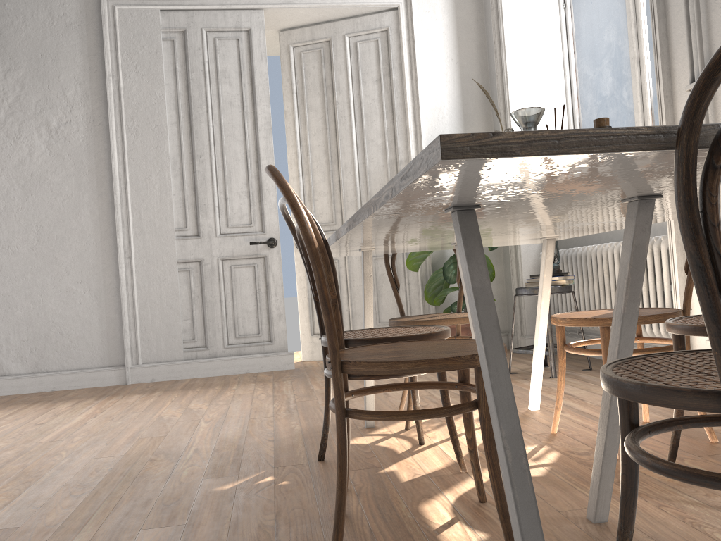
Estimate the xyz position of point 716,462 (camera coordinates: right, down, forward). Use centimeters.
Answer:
(108, 57, 189)

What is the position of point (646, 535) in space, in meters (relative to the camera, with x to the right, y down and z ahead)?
(0.65, 0.59, 1.42)

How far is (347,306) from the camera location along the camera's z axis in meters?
5.18

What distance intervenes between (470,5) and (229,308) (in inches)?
123

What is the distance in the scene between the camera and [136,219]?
4702mm

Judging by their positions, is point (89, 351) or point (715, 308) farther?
point (89, 351)

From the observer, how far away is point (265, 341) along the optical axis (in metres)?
4.85

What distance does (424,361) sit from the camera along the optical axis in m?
1.31

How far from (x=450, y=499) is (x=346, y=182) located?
3706 mm

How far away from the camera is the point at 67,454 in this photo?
2603 mm

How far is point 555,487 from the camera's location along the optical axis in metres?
1.77

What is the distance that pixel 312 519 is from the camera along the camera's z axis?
5.47 ft

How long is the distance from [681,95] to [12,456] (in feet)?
10.9

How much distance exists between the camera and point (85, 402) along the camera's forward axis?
3926 mm

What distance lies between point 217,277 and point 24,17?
2.38 m

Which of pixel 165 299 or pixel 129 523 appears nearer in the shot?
pixel 129 523

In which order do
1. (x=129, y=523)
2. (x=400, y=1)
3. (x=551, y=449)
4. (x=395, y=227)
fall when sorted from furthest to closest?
(x=400, y=1) > (x=551, y=449) > (x=129, y=523) > (x=395, y=227)

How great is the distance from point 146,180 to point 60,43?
119 centimetres

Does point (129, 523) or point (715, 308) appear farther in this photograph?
point (129, 523)

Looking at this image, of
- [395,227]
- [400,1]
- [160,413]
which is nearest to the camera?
[395,227]

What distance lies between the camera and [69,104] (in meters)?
4.65

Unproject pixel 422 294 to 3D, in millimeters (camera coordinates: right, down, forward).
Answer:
(497, 151, 4985)

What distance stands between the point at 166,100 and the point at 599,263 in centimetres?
335
